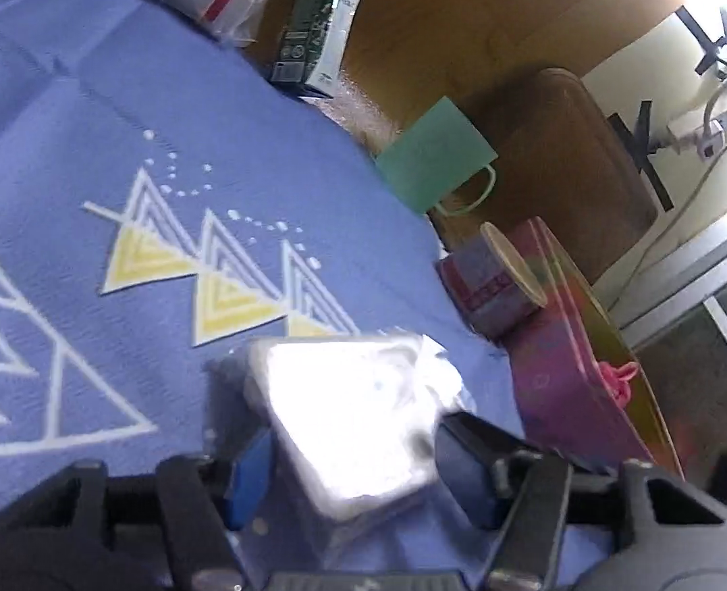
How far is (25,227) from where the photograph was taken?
125 mm

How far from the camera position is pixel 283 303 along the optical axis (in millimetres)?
211

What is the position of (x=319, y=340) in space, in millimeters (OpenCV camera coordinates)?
(-15, 15, 168)

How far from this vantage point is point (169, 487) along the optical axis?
3.20 inches

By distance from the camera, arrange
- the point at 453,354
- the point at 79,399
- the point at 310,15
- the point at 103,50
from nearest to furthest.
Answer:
1. the point at 79,399
2. the point at 103,50
3. the point at 453,354
4. the point at 310,15

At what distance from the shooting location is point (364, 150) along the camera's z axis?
18.17 inches

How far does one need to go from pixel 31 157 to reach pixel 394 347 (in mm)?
151

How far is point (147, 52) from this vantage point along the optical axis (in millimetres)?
246

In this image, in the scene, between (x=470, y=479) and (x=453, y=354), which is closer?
(x=470, y=479)

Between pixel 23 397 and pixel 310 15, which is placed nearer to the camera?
pixel 23 397

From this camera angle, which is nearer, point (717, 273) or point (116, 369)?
point (116, 369)

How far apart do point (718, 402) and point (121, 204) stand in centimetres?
82.0

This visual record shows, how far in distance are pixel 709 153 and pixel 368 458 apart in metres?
0.633

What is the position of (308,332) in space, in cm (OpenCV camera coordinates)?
(-2.3, 1.6, 21.4)

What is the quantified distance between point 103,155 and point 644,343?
2.812 ft

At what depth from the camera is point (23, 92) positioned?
149 millimetres

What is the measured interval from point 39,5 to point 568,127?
53.1cm

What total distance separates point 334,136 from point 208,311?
27.8cm

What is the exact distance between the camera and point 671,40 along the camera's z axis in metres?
0.471

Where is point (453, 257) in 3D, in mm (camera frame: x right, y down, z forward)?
(73, -31, 399)

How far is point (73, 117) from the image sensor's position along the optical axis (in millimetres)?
167

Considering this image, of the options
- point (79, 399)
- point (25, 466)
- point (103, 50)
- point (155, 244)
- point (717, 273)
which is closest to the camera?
point (25, 466)

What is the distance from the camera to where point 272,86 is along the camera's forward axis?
1.235 ft
